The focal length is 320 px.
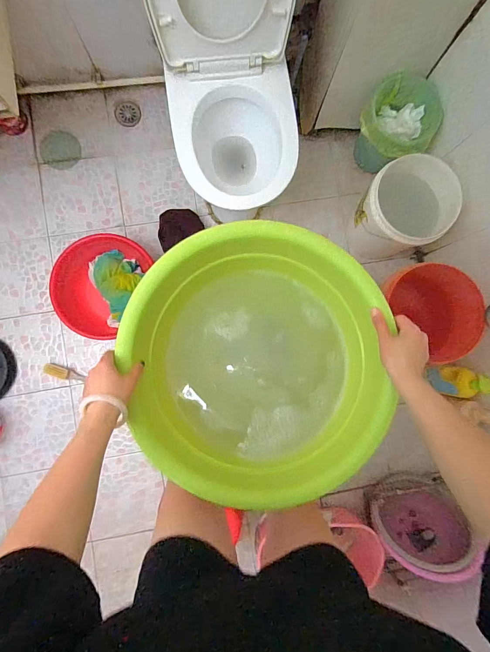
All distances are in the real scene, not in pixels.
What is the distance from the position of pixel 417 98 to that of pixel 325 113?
0.309 meters

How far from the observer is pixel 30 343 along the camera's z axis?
1.220 metres

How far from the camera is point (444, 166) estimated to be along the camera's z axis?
3.412 feet

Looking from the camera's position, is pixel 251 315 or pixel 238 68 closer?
pixel 251 315

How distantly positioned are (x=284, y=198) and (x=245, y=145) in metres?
0.318

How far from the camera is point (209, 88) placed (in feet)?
2.913

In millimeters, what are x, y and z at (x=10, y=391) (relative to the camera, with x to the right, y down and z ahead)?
(-885, 250, 1196)

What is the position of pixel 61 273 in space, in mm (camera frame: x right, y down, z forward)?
(-652, -188, 1126)

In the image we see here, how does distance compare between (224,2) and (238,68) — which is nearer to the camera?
(224,2)

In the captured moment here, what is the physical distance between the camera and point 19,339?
1.218 m

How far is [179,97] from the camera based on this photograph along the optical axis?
87.5cm

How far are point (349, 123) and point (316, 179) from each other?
22.8cm

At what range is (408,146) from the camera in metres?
1.177

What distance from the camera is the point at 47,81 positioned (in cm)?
112.2

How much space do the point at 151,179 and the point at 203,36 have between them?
57.8 centimetres

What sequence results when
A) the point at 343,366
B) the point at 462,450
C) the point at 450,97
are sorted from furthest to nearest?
the point at 450,97 > the point at 343,366 > the point at 462,450

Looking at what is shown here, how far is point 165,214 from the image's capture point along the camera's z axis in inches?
46.25

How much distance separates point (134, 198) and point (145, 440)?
41.75 inches

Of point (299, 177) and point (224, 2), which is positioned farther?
point (299, 177)

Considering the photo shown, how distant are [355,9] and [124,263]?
110.1 cm

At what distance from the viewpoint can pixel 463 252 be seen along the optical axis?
3.722 ft

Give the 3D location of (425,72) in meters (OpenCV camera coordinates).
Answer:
(0.588, -0.828, 1.030)

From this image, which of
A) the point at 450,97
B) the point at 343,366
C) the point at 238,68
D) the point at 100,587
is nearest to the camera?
the point at 343,366
